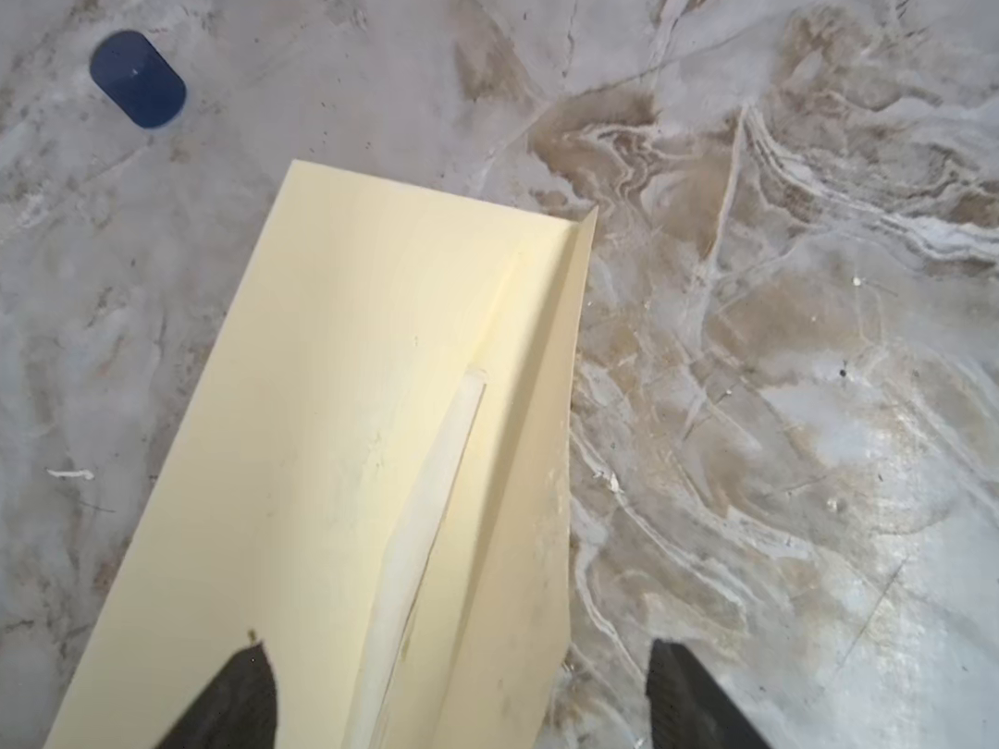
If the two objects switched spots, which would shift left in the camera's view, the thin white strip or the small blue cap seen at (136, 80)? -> the thin white strip
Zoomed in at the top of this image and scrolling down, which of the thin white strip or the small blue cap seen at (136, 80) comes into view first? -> the small blue cap
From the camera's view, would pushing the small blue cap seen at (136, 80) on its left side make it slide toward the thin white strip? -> yes
